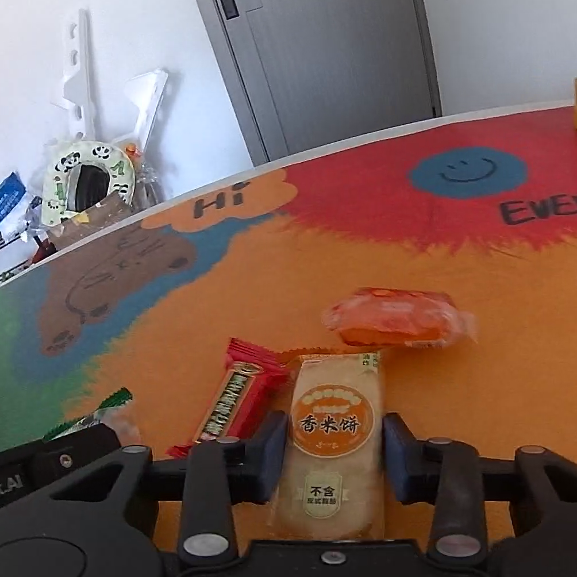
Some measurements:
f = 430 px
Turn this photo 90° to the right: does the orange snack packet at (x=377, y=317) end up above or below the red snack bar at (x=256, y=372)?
below
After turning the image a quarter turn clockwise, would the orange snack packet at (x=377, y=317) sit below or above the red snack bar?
below
